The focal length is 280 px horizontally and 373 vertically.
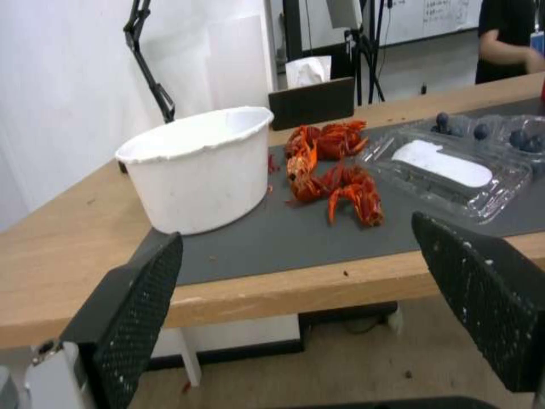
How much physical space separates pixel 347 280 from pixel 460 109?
1.837ft

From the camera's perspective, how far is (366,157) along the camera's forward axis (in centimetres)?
44.3

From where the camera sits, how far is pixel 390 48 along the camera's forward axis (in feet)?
8.35

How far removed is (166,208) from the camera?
1.166ft

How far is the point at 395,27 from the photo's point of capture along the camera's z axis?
7.673ft

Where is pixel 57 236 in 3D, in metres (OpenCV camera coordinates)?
(-0.352, 0.031, 0.446)

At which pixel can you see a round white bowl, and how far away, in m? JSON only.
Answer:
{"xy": [198, 167], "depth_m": 0.327}

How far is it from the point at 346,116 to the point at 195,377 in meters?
0.98

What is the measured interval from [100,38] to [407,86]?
2.69 metres

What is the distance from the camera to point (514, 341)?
2.70 inches

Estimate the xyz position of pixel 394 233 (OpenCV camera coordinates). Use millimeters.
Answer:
(134, 19, 296)

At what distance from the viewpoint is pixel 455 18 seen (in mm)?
2307

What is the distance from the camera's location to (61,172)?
930 mm

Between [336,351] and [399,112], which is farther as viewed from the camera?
[336,351]

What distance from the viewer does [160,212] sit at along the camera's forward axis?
1.187 feet

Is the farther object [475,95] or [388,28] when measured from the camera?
[388,28]

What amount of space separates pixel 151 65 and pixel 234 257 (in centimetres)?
71.1

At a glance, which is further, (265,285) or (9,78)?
(9,78)
